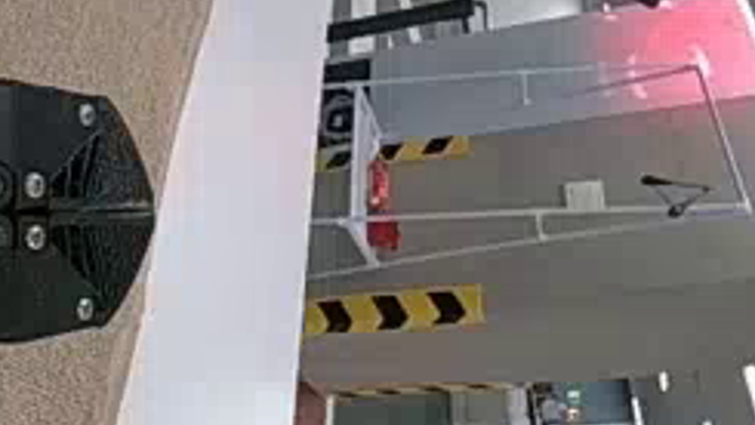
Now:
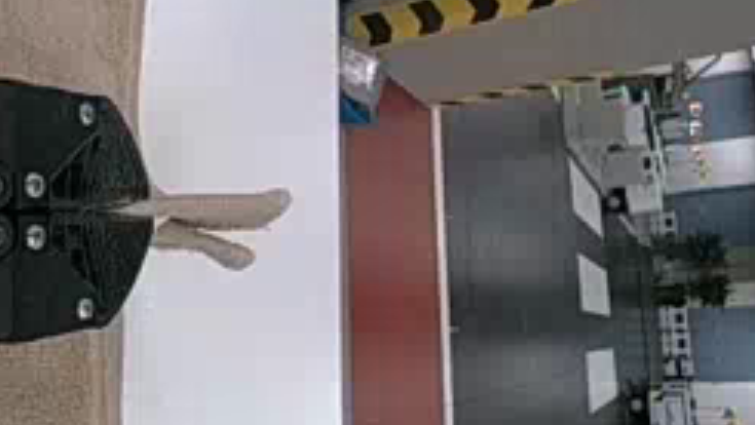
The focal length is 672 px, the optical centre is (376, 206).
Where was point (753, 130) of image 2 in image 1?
[625, 417]
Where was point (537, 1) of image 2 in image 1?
[443, 318]
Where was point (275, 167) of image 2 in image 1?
out of view
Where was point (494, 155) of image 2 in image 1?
out of view
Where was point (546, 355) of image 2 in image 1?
out of view
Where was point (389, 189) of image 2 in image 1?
out of view
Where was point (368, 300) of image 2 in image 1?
out of view
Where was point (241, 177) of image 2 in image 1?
out of view
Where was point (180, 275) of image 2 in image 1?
out of view
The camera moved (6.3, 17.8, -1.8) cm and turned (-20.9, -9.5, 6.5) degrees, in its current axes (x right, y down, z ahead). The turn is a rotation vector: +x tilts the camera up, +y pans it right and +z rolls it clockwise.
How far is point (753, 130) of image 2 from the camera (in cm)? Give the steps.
Same point in image 1: (625, 417)
Lens distortion: small
Without the rotation = (625, 417) rotated by (20.9, 9.5, -6.5) degrees = (759, 135)
Disparity in x = 759 − 753 = 6 px, too small to triangulate
Depth ≈ 1219.3 cm
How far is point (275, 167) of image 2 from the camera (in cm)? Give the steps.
Same point in image 1: out of view, so can't triangulate
Depth ≈ 43.0 cm
